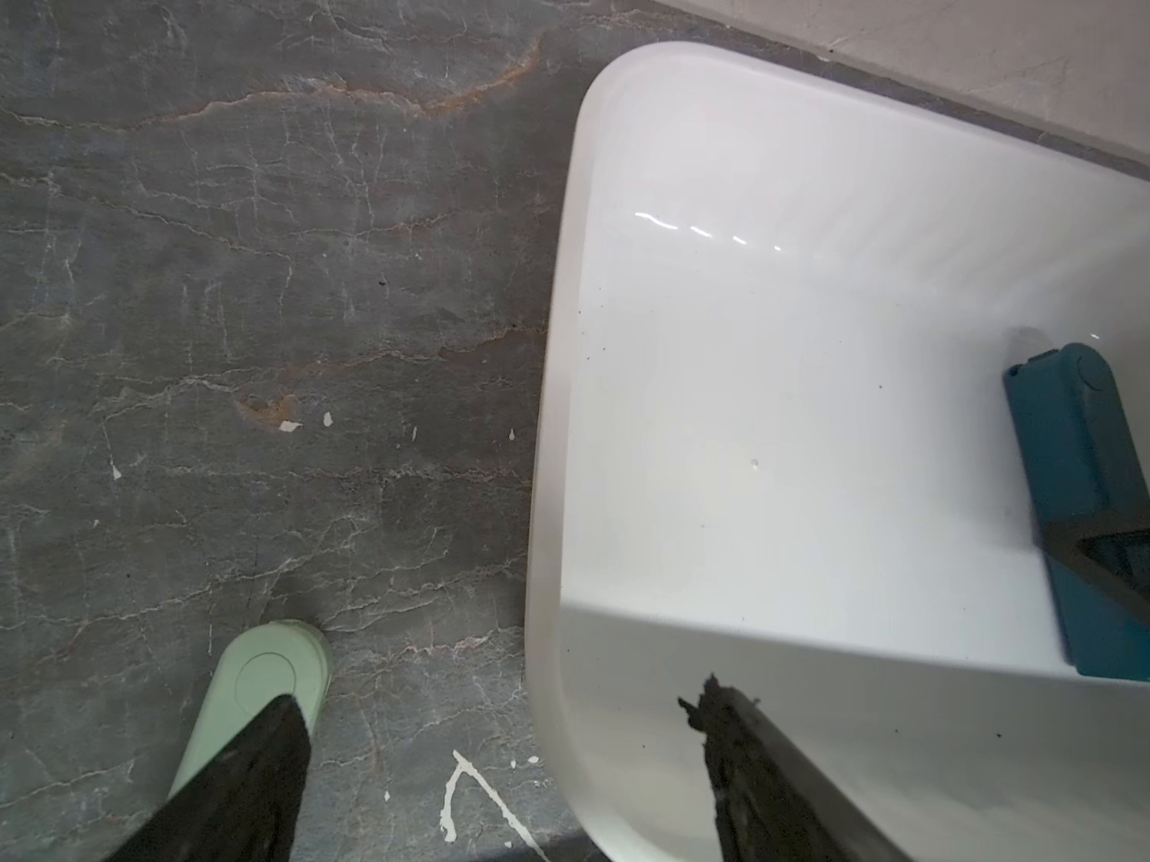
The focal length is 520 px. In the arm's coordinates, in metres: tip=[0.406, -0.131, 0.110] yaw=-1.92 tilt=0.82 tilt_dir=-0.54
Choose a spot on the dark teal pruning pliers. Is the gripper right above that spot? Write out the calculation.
Dark teal pruning pliers: at (1080, 481)
Spot straight below the gripper: (454, 685)
Error right in the image ~ 0.269 m
Error up in the image ~ 0.074 m
Image right, in the arm's axes = (cos(yaw), sin(yaw)) = (cos(-1.92), sin(-1.92)) = (-0.342, -0.940)
Image up, in the arm's axes = (-sin(yaw), cos(yaw)) = (0.940, -0.342)
Move = error right * image right + error up * image up = 0.269 * (-0.342, -0.940) + 0.074 * (0.940, -0.342) = (-0.022, -0.278) m
New position = tip + move = (0.406, -0.131) + (-0.022, -0.278) = (0.384, -0.409) m
Distance to move = sqrt((-0.022)**2 + (-0.278)**2) = 0.279 m
Lined up (within 0.02 m)? 0.279 >= 0.02, so no
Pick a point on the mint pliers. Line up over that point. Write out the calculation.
Mint pliers: at (267, 678)
Spot straight below the gripper: (454, 685)
Error right in the image ~ -0.057 m
Error up in the image ~ 0.005 m
Image right, in the arm's axes = (cos(yaw), sin(yaw)) = (cos(-1.92), sin(-1.92)) = (-0.342, -0.940)
Image up, in the arm's axes = (-sin(yaw), cos(yaw)) = (0.940, -0.342)
Move = error right * image right + error up * image up = -0.057 * (-0.342, -0.940) + 0.005 * (0.940, -0.342) = (0.024, 0.052) m
New position = tip + move = (0.406, -0.131) + (0.024, 0.052) = (0.430, -0.079) m
Distance to move = sqrt(0.024**2 + 0.052**2) = 0.057 m
Lined up already (within 0.02 m)? 0.057 >= 0.02, so no
